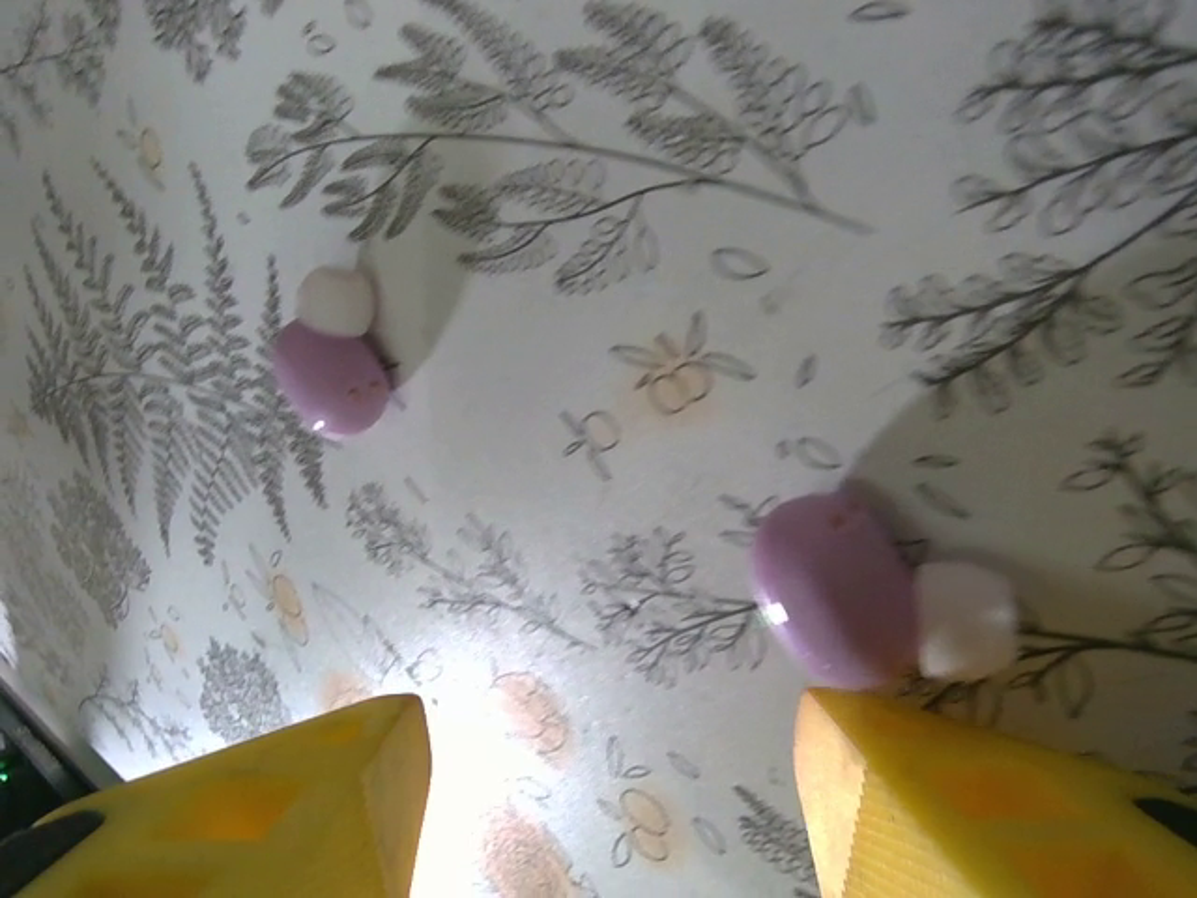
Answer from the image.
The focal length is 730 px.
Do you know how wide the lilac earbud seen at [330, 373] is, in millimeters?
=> 16 mm.
